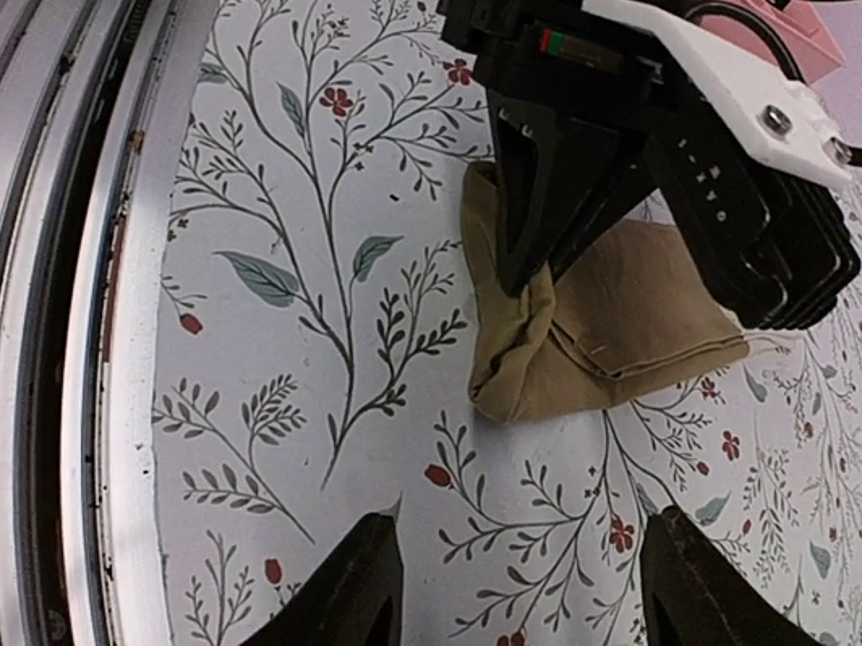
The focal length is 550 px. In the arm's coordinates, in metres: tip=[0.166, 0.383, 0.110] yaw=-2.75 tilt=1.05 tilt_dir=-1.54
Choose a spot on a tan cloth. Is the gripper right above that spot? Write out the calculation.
Tan cloth: pixel (629, 326)
Where the gripper would land: (368, 531)
Error right in the picture ≈ 0.115 m
Error up in the picture ≈ 0.094 m
Picture right, in the arm's axes = (cos(yaw), sin(yaw)) = (cos(-2.75), sin(-2.75)) = (-0.924, -0.382)
Picture up, in the arm's axes = (-sin(yaw), cos(yaw)) = (0.382, -0.924)
Move = error right · picture right + error up · picture up = 0.115 · (-0.924, -0.382) + 0.094 · (0.382, -0.924) = (-0.070, -0.131) m
Goal = tip + move = (0.166, 0.383) + (-0.070, -0.131) = (0.096, 0.252) m
Distance to move = √((-0.070)² + (-0.131)²) = 0.149 m
Lined up (within 0.02 m)? 0.149 ≥ 0.02, so no
